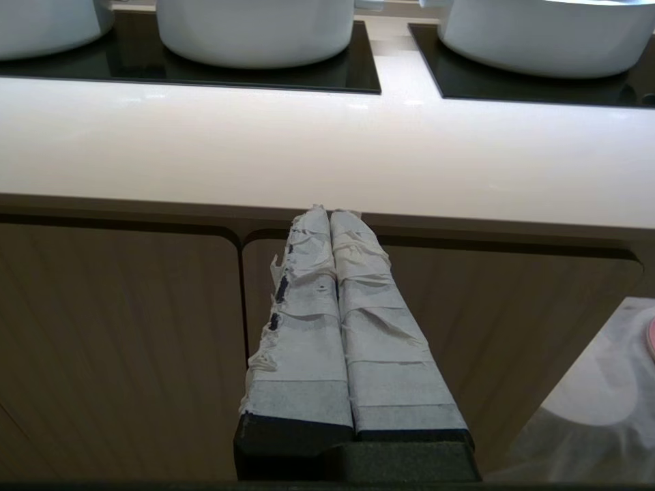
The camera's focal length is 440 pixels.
Depth to point x=484, y=170, please. Answer in a sentence.
Point x=484, y=170 lies at roughly 19.2 inches from the camera.

Checking: how far is point x=104, y=273 from my camera right now? Answer in a sentence.
Point x=104, y=273 lies at roughly 18.1 inches from the camera.

How far away from the viewer does point x=398, y=242 sit? Answer in a sentence.
In camera coordinates, point x=398, y=242 has a depth of 17.3 inches.

